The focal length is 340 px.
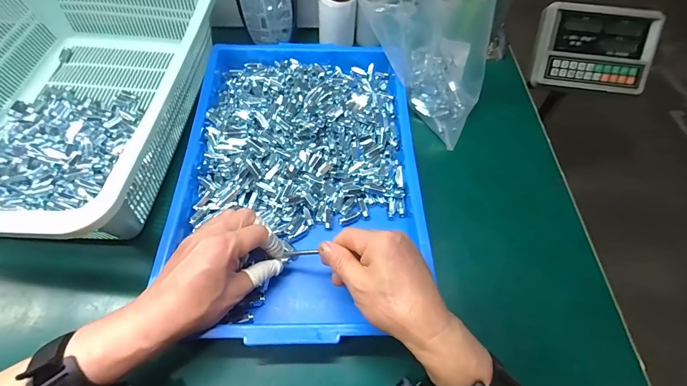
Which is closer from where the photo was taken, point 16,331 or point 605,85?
point 16,331

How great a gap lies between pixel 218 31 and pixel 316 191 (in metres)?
0.36

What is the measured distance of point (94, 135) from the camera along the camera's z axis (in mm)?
439

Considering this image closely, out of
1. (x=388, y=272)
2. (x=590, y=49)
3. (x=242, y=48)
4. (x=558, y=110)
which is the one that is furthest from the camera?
(x=558, y=110)

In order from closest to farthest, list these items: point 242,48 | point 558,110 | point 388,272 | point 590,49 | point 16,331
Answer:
point 388,272 < point 16,331 < point 242,48 < point 590,49 < point 558,110

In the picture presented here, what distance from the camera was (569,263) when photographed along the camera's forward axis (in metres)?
0.42

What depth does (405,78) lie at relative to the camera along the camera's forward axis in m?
0.51

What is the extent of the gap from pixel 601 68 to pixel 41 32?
105.3 centimetres

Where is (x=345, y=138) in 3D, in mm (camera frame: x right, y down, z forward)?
(3, -73, 457)

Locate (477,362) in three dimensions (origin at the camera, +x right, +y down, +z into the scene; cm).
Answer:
(10.6, 13.4, 27.2)

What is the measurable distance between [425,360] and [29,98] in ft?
2.11

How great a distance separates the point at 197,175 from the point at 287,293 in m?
0.18

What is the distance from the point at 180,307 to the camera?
28.7cm

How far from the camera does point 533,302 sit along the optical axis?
17.39 inches

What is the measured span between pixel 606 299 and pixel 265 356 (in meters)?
0.39

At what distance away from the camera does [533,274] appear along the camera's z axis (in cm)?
45.1

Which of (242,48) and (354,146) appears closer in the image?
(354,146)

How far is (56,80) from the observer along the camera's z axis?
0.53 m

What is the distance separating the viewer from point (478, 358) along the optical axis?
274 millimetres

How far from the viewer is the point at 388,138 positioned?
474mm

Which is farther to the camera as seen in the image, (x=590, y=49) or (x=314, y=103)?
(x=590, y=49)

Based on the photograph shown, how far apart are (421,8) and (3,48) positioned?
618 mm

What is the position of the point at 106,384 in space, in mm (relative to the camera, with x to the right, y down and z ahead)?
(-180, 146, 262)
